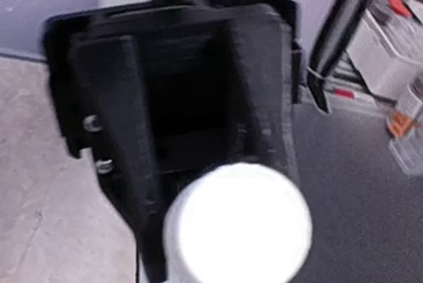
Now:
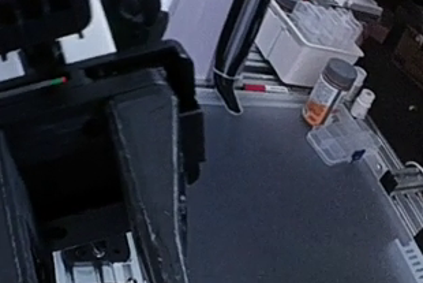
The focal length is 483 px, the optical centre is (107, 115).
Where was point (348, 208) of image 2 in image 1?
[421, 217]
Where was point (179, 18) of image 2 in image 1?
hidden
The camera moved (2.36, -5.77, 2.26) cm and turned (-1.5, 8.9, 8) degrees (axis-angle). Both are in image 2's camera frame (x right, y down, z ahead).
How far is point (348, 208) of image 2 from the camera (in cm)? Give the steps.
Same point in image 1: (421, 217)
Lens distortion: too large to triangulate
Depth by eye: about 60.5 cm
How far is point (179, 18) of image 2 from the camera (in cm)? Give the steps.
Same point in image 1: hidden, so can't triangulate
Depth by eye: about 67.3 cm
